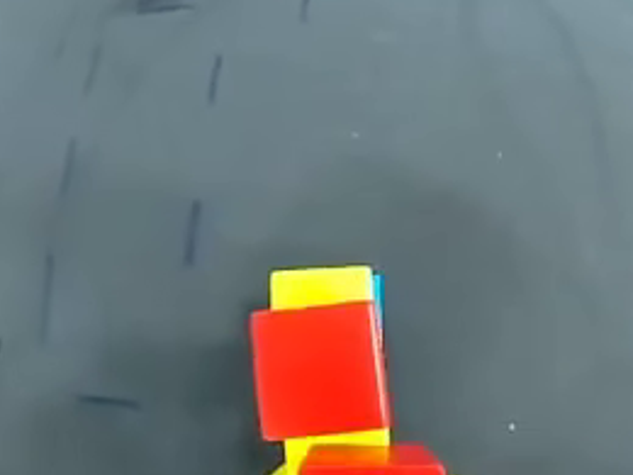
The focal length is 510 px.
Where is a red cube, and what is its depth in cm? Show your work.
Pixel: (322, 383)
Edge pixels: (313, 308), (325, 434)
Size in the image = sqrt((325 - 313)**2 + (434 - 308)**2) = 127 px
True size ~ 2.9 cm
Depth = focal length * true size / size in the image = 510 * 2.9 / 127 = 11.6 cm
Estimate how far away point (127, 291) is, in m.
0.236
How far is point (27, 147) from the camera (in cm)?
24.9
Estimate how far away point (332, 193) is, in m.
0.248
